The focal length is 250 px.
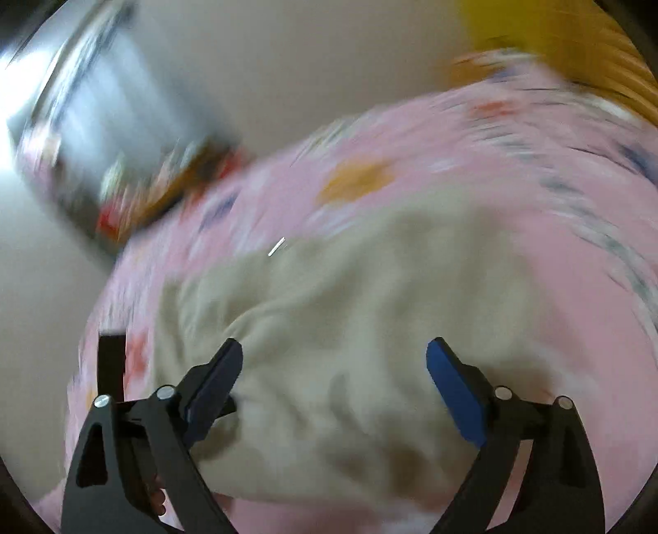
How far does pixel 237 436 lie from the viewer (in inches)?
8.59

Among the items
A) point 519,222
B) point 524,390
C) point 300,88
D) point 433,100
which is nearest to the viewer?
point 524,390

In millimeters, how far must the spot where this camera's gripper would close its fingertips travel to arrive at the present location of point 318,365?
128

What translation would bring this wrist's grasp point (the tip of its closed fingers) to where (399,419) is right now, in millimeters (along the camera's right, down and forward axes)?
(55, 86, 53)

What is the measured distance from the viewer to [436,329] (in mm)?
216

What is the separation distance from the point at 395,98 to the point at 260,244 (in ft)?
4.03

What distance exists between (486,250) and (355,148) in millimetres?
342

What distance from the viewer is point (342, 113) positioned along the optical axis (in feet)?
3.93

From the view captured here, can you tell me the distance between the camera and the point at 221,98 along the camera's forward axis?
3.466 feet

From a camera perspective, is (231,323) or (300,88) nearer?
(231,323)

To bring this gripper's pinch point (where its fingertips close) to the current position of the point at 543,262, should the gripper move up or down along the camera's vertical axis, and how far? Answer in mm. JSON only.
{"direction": "up", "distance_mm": 48}

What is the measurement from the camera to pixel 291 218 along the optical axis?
1.366 feet

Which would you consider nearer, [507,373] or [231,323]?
[507,373]

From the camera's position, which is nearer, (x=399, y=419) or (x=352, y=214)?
(x=399, y=419)

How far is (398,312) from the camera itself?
9.51 inches

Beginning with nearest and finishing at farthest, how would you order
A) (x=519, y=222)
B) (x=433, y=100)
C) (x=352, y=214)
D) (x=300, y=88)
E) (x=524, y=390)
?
(x=524, y=390), (x=519, y=222), (x=352, y=214), (x=433, y=100), (x=300, y=88)

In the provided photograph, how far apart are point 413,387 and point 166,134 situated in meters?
2.31

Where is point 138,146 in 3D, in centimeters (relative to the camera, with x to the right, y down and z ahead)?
(-169.7, -110.4, 154.7)

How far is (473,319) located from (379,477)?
161 millimetres

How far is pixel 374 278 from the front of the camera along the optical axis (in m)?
0.28

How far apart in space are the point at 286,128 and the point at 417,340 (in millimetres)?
1394

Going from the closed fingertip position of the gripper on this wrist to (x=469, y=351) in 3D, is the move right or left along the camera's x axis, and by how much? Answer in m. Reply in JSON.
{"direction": "right", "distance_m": 0.118}

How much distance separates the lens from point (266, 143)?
1.32 metres

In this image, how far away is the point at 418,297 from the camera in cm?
24.2

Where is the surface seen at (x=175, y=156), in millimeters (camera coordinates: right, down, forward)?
(-1118, -829, 1435)

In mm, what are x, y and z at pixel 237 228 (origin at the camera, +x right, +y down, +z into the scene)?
(-186, -87, 476)

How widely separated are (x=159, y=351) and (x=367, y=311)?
1.112ft
